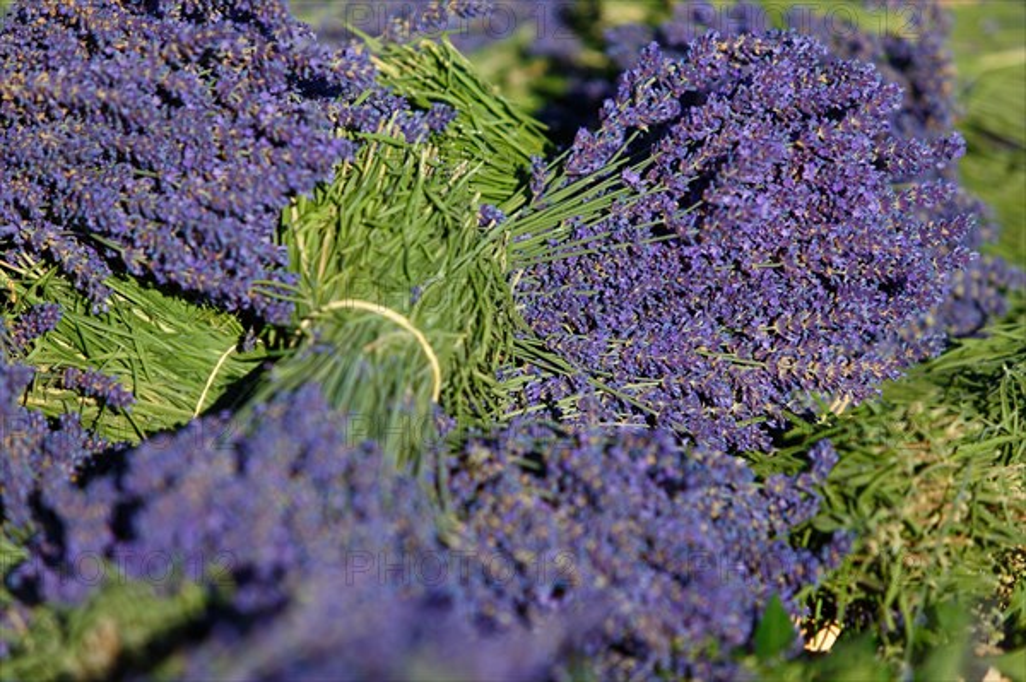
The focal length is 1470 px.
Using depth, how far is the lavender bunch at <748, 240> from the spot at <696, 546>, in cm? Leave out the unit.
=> 19.2
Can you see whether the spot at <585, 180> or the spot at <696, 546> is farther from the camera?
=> spot at <585, 180>
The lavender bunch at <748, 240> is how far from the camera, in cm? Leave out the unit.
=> 81.8
